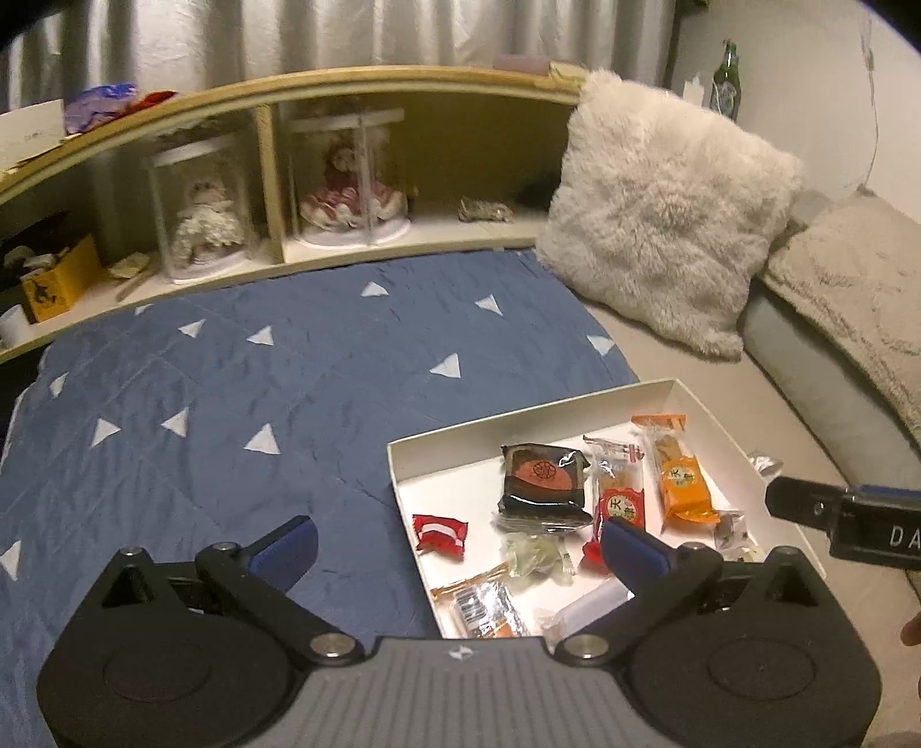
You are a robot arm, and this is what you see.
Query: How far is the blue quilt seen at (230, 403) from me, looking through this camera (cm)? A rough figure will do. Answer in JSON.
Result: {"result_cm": 41}
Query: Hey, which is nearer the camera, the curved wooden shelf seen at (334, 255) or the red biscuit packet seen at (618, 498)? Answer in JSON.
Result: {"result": "red biscuit packet"}
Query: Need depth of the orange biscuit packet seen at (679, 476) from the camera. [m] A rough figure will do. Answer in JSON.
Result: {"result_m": 0.36}
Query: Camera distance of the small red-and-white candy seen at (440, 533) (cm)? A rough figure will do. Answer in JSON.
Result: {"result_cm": 32}
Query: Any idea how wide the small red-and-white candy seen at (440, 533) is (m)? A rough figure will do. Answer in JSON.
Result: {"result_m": 0.03}
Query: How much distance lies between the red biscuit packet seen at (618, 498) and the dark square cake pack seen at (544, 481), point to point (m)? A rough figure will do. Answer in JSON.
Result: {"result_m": 0.07}
